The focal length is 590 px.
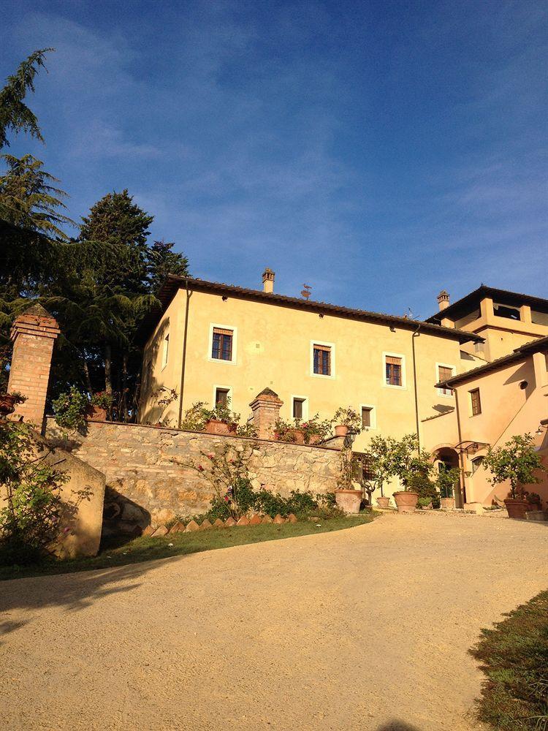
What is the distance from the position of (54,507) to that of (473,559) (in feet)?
20.4

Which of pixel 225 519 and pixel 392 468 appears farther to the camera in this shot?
pixel 392 468

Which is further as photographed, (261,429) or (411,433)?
(411,433)

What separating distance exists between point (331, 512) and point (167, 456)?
387 cm

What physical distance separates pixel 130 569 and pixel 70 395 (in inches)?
192

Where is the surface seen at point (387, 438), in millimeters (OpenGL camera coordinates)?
(4416, -2825, -22844)

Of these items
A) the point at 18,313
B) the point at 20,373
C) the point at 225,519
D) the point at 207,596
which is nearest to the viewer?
the point at 207,596

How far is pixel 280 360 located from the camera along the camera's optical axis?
914 inches

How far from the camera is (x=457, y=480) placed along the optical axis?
2231 centimetres

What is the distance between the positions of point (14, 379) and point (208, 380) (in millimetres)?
11505

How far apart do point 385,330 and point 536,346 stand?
7.10 metres

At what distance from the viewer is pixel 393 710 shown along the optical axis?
388 cm

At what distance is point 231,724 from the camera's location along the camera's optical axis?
11.9 ft

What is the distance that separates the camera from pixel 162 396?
73.1 feet

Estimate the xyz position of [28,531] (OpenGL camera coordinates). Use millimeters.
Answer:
(-3676, -2486, -8789)

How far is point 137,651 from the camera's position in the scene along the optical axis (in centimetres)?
474

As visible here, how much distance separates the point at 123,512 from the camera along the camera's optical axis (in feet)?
37.9

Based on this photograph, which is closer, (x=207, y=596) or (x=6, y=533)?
(x=207, y=596)

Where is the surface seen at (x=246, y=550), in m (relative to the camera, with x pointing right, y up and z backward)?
(-0.43, -2.90, -9.24)

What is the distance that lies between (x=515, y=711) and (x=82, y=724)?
269 cm

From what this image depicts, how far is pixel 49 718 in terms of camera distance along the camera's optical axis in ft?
11.8

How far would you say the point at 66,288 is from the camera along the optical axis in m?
20.3

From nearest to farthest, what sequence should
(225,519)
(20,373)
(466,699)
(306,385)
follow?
1. (466,699)
2. (20,373)
3. (225,519)
4. (306,385)
